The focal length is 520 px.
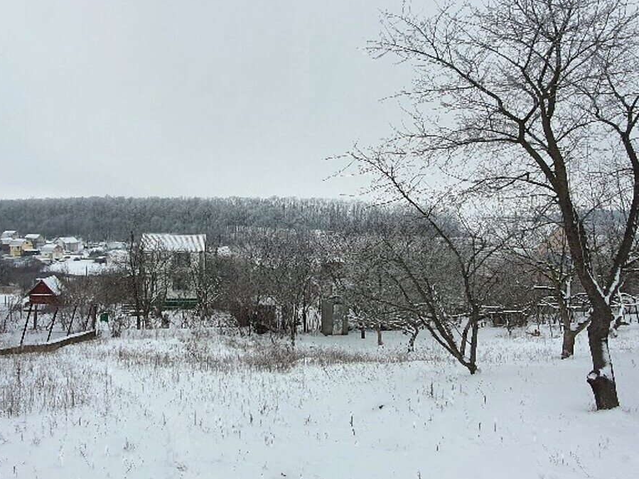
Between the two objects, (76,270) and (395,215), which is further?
(76,270)

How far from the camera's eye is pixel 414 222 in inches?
399

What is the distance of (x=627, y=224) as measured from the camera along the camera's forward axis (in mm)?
7185

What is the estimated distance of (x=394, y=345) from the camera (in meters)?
29.0

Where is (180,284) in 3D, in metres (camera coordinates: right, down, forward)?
(-12.36, 3.91, 46.21)

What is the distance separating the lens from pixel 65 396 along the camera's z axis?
8604mm

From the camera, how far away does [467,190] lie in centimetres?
770

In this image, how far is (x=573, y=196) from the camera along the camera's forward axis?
958 cm

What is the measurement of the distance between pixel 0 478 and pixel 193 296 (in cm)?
4286

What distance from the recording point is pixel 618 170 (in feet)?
24.6

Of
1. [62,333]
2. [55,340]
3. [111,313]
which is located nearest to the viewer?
[55,340]

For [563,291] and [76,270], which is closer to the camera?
[563,291]

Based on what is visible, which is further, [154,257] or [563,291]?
[154,257]

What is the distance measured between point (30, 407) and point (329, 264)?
2372cm

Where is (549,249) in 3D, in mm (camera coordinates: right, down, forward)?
(5728, 210, 13161)

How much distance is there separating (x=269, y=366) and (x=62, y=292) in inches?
1179

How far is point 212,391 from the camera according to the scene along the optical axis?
385 inches

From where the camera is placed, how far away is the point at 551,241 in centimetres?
1168

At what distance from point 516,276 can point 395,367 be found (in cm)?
632

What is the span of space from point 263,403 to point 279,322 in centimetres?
2376

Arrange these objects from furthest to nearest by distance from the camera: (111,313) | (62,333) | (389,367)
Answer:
(111,313), (62,333), (389,367)

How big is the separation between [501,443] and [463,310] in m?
6.26

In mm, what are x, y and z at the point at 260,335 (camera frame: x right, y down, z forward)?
(-3442, 5514, 30586)
